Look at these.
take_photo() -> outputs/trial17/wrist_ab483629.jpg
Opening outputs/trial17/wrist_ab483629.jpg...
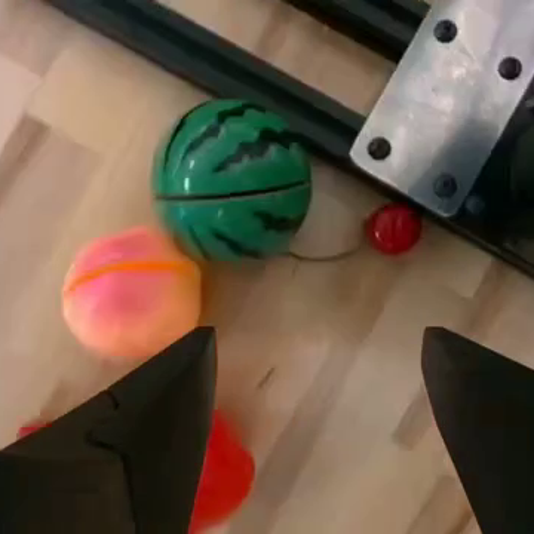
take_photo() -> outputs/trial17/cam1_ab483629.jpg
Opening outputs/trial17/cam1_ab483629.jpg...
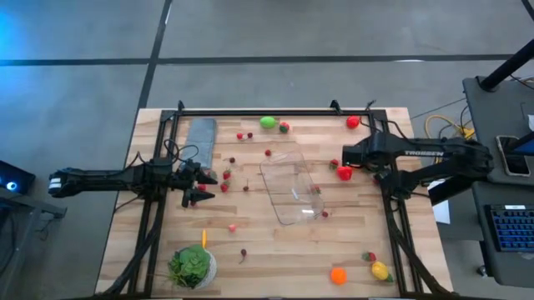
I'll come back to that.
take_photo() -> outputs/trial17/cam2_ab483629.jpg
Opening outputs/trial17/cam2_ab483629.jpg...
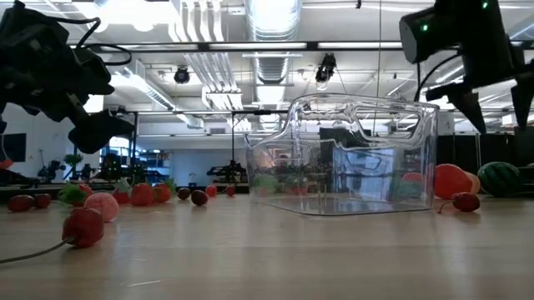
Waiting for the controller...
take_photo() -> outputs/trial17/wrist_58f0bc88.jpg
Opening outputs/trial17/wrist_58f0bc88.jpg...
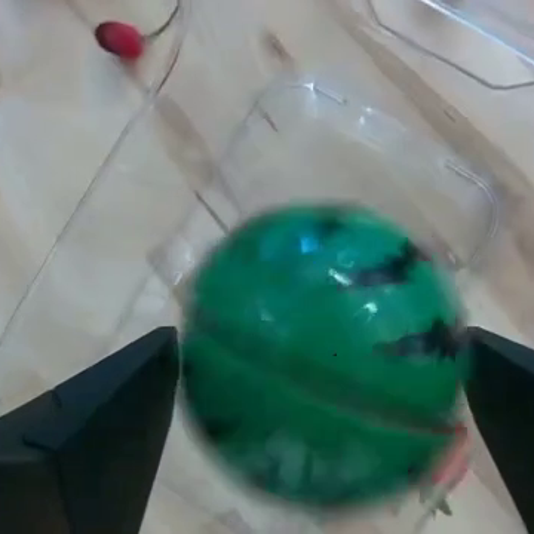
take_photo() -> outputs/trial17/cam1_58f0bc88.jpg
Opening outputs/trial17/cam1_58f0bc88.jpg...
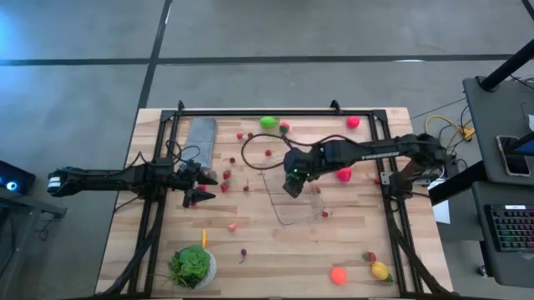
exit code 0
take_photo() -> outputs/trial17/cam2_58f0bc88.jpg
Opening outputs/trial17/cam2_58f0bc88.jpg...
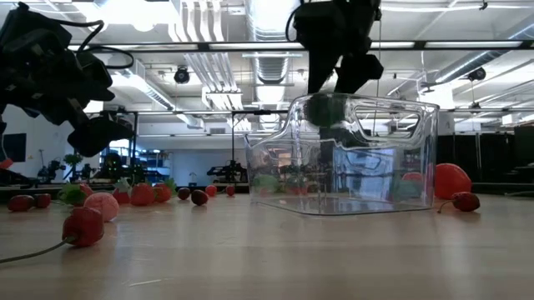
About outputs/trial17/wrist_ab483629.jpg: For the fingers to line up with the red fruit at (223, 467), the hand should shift 3.5cm to the left.
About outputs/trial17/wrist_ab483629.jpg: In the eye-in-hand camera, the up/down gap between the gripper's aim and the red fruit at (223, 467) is 8.5cm down.
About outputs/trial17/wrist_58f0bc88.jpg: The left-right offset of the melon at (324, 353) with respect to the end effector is 0.4cm to the left.
